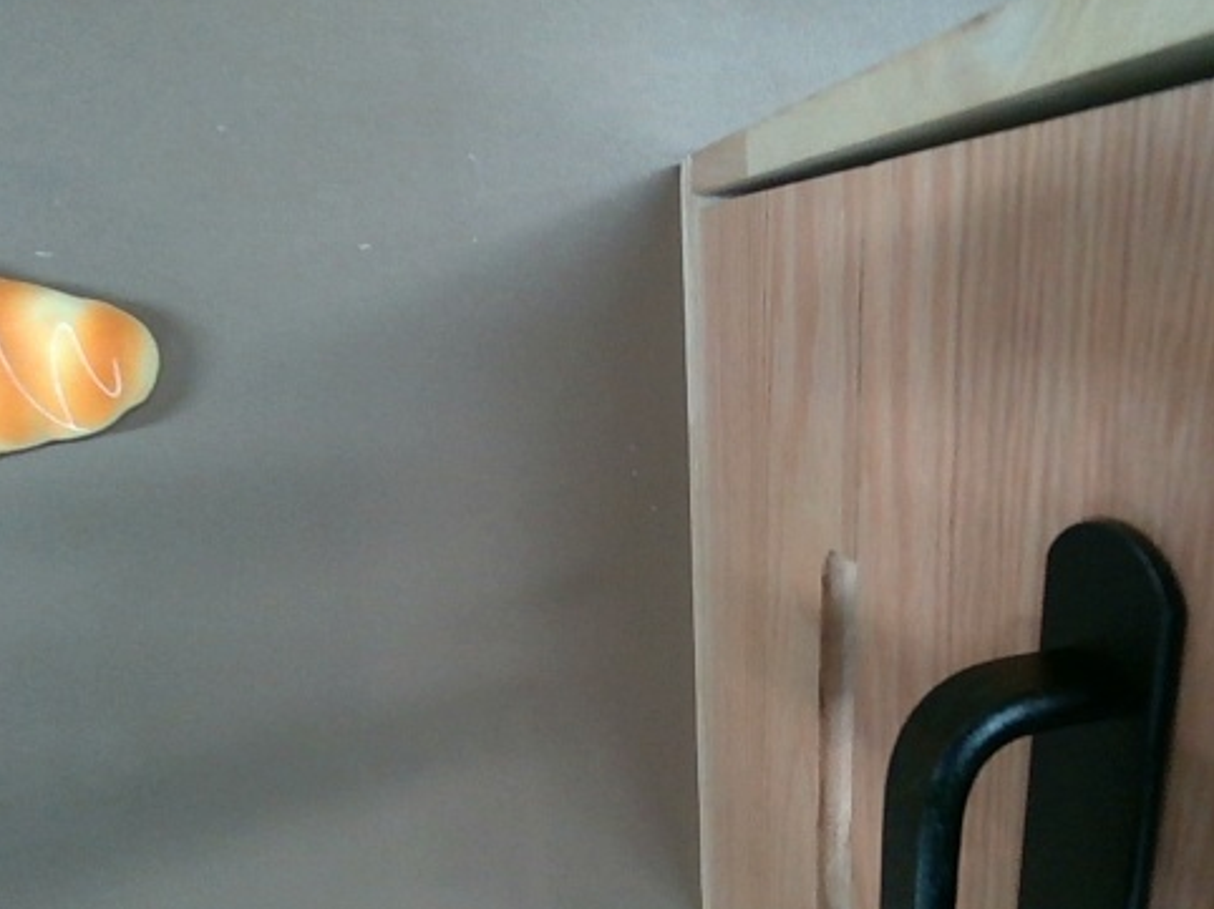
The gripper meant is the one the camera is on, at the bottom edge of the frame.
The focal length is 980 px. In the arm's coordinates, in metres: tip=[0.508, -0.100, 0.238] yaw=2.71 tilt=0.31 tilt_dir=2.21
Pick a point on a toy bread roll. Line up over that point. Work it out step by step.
Toy bread roll: at (23, 363)
Going straight down, the gripper lands at: (526, 534)
Offset right in the picture ≈ -0.146 m
Offset up in the picture ≈ 0.074 m
Picture right, in the arm's axes = (cos(yaw), sin(yaw)) = (cos(2.71), sin(2.71)) = (-0.908, 0.418)
Picture up, in the arm's axes = (-sin(yaw), cos(yaw)) = (-0.418, -0.908)
Move = offset right × picture right + offset up × picture up = -0.146 × (-0.908, 0.418) + 0.074 × (-0.418, -0.908) = (0.102, -0.128) m
New position = tip + move = (0.508, -0.100) + (0.102, -0.128) = (0.610, -0.228) m
Distance to move = √(0.102² + (-0.128)²) = 0.164 m
Lined up already (within 0.02 m)? 0.164 ≥ 0.02, so no
